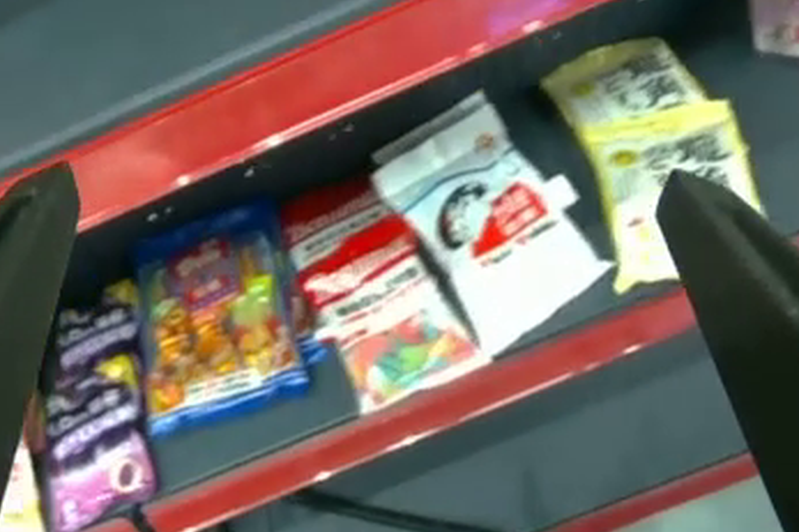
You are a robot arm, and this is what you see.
Q1. Quick check: width of the yellow snack bag seen at (627, 79) (inches)?
A1. 5.1 in

Q2. What's the range from the camera to the yellow snack bag seen at (627, 79) (inches)?
A2. 30.9 in

